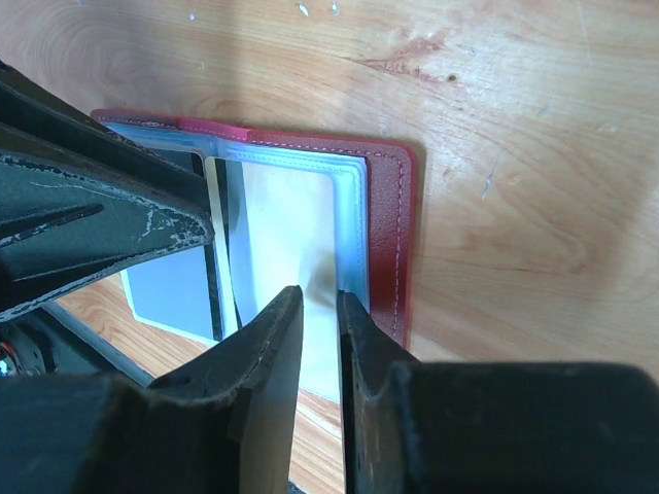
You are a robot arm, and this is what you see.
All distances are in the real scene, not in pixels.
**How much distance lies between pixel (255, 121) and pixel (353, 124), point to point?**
The distance is about 1.6in.

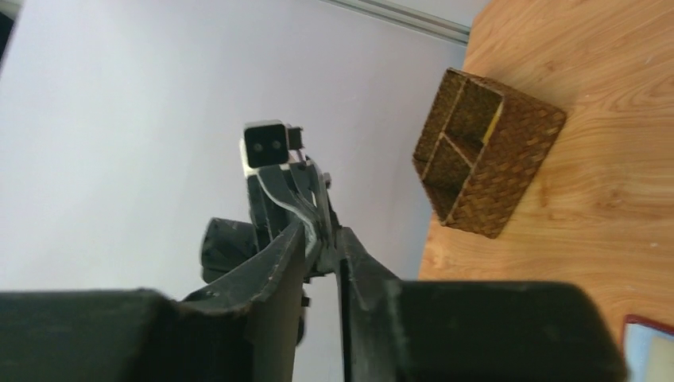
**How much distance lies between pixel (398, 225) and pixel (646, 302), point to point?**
The distance is about 20.2in.

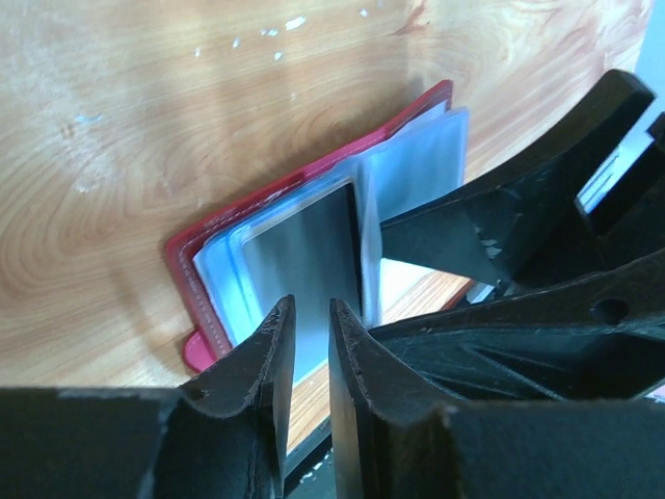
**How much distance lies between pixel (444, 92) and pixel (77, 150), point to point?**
The distance is about 7.0in.

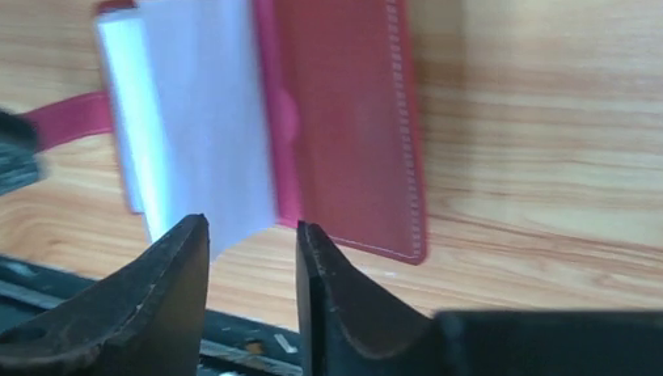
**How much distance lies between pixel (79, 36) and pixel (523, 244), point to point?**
The distance is about 8.6in.

